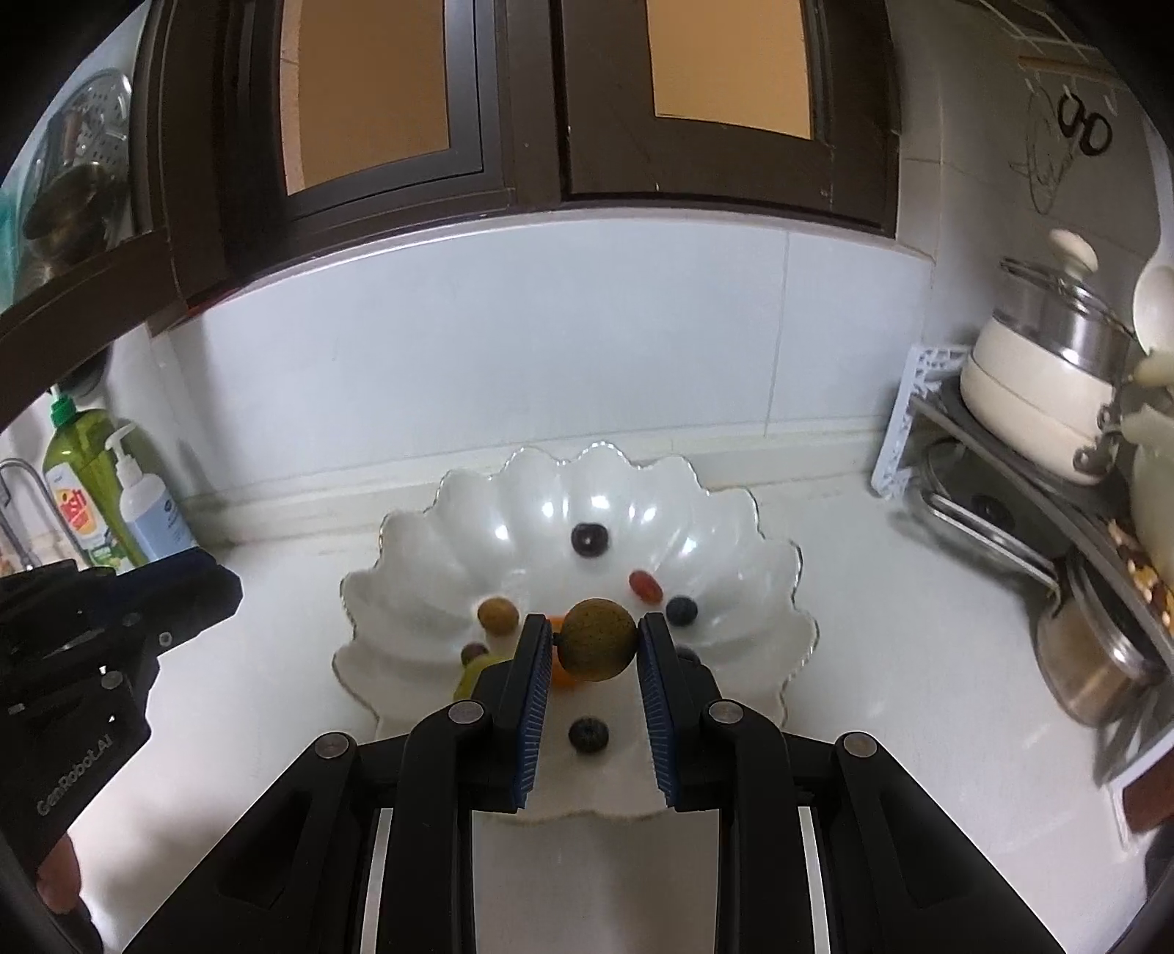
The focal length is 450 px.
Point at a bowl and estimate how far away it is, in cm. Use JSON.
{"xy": [495, 534], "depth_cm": 35.0}
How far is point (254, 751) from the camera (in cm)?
21.5
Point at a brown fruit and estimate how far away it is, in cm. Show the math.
Position in the image: (596, 641)
Endpoints: (591, 680), (604, 600)
Apparent size = sqrt((604 - 591)**2 + (680 - 600)**2) = 81 px
Actual size ~ 2.3 cm
Distance from the camera = focal length * actual size / apparent size = 450 * 2.3 / 81 = 12.8 cm
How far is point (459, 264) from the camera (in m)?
0.289
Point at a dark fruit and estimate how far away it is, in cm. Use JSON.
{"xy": [588, 733], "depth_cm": 22.5}
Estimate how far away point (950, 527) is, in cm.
36.3
